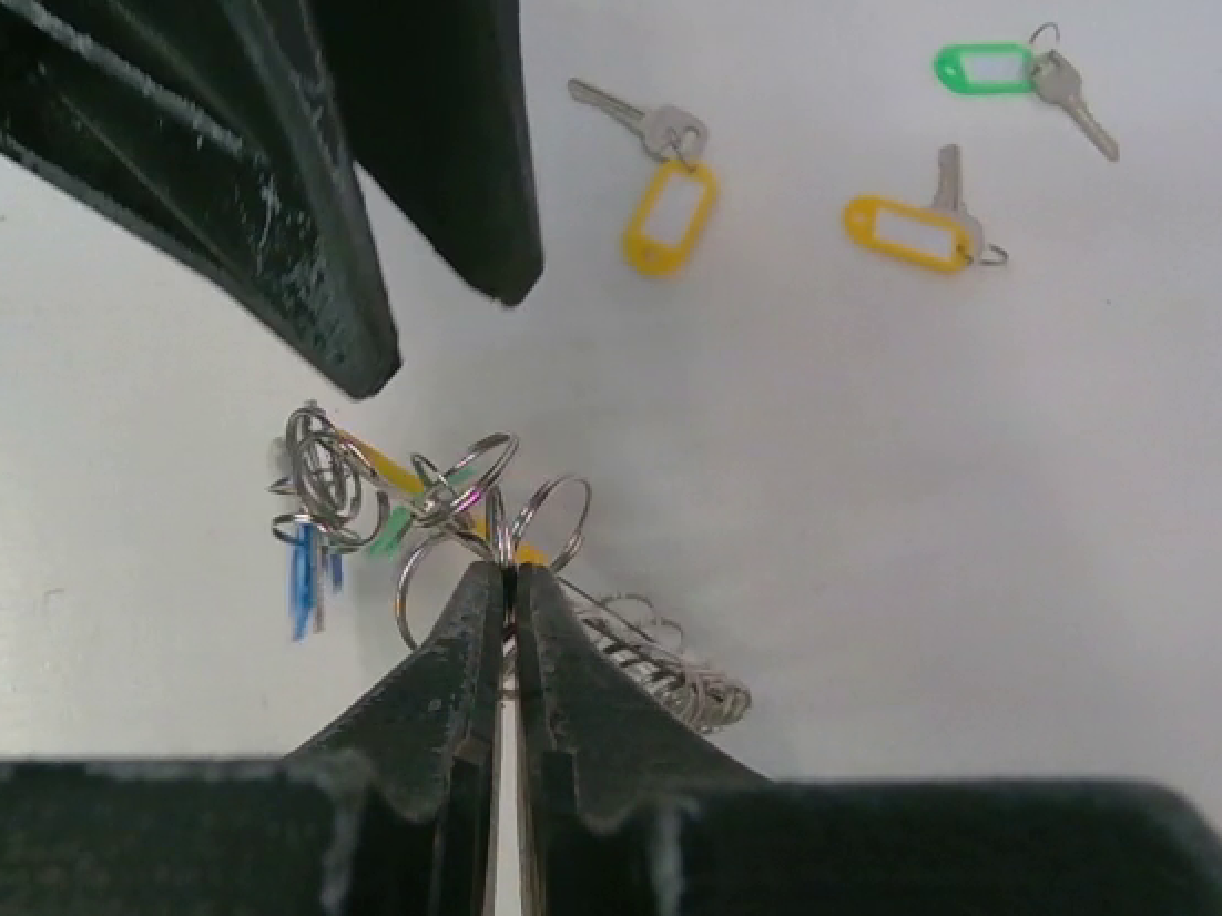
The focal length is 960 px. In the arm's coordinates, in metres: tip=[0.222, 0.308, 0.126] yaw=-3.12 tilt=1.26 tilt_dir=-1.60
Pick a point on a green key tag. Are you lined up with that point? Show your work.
Green key tag: pixel (985, 65)
Where the gripper would land if lowered vertically: (445, 692)
Error right in the image ~ 0.213 m
Error up in the image ~ 0.254 m
Image right, in the arm's axes = (cos(yaw), sin(yaw)) = (cos(-3.12), sin(-3.12)) = (-1.000, -0.022)
Image up, in the arm's axes = (-sin(yaw), cos(yaw)) = (0.022, -1.000)
Move = error right * image right + error up * image up = 0.213 * (-1.000, -0.022) + 0.254 * (0.022, -1.000) = (-0.207, -0.259) m
Target = tip + move = (0.222, 0.308) + (-0.207, -0.259) = (0.015, 0.049) m
Distance to move = sqrt((-0.207)**2 + (-0.259)**2) = 0.332 m
Lined up (within 0.02 m)? 0.332 >= 0.02, so no
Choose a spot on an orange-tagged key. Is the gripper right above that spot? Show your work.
Orange-tagged key: pixel (666, 229)
Where the gripper would land if lowered vertically: (445, 692)
Error right in the image ~ 0.071 m
Error up in the image ~ 0.158 m
Image right, in the arm's axes = (cos(yaw), sin(yaw)) = (cos(-3.12), sin(-3.12)) = (-1.000, -0.022)
Image up, in the arm's axes = (-sin(yaw), cos(yaw)) = (0.022, -1.000)
Move = error right * image right + error up * image up = 0.071 * (-1.000, -0.022) + 0.158 * (0.022, -1.000) = (-0.068, -0.160) m
Target = tip + move = (0.222, 0.308) + (-0.068, -0.160) = (0.154, 0.148) m
Distance to move = sqrt((-0.068)**2 + (-0.160)**2) = 0.174 m
Lined up (within 0.02 m)? 0.174 >= 0.02, so no
